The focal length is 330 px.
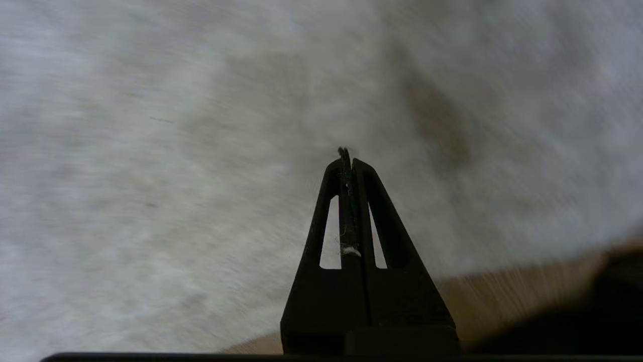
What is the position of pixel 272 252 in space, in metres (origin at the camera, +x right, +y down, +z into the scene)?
(-0.046, 0.062, 0.323)

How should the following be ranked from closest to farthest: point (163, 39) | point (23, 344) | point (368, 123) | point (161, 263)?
point (163, 39)
point (368, 123)
point (161, 263)
point (23, 344)

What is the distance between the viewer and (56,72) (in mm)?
216

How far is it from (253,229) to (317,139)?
0.109m

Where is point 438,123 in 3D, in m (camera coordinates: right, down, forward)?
(0.095, -0.052, 0.259)

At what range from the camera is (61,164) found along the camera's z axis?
0.842 ft

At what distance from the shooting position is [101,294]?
35.1 centimetres

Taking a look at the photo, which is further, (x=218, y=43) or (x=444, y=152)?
(x=444, y=152)

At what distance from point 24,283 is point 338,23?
1.297 feet

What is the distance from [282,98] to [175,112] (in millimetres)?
79

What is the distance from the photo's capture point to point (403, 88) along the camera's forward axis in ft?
0.780

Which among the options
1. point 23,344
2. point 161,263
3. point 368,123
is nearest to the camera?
point 368,123

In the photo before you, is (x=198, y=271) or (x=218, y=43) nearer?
(x=218, y=43)

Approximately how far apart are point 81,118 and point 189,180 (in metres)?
0.086

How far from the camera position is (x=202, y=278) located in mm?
341

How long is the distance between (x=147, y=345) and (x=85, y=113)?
12.08 inches

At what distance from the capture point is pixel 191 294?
356 mm

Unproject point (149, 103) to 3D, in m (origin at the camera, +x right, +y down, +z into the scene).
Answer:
(-0.120, -0.061, 0.231)

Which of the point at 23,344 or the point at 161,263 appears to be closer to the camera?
the point at 161,263

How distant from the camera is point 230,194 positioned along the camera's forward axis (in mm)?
280

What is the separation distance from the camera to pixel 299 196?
28.4 centimetres

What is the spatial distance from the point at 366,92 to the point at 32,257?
347 millimetres

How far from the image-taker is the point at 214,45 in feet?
0.688
